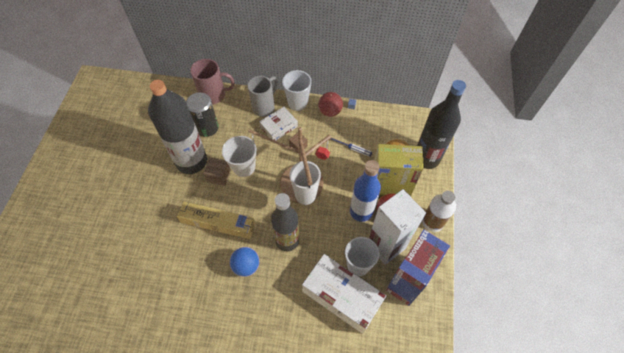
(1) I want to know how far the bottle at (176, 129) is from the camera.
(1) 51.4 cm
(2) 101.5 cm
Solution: 2
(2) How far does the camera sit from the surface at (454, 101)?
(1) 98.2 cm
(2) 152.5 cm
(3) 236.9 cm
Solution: 1
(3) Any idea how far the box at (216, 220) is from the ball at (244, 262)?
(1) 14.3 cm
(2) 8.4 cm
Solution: 1
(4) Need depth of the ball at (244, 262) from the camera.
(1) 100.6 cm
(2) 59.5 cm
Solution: 1
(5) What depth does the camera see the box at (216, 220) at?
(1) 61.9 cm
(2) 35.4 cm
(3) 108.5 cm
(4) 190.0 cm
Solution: 3
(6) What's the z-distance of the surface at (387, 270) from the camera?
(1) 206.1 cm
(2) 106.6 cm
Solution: 2
